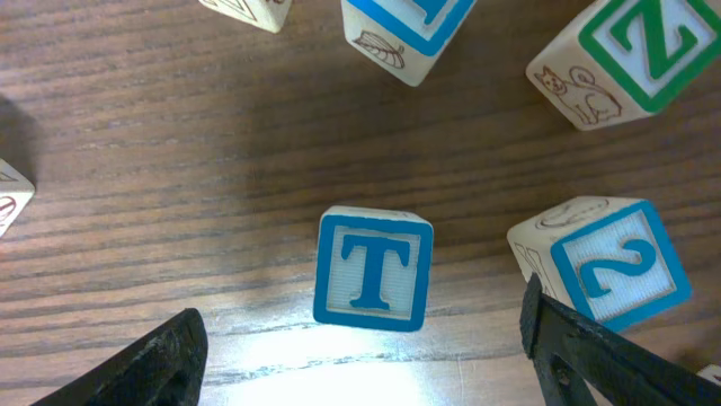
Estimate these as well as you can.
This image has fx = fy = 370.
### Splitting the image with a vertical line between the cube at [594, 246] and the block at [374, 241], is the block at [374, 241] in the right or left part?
left

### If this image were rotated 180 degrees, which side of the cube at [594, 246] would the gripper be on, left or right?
right

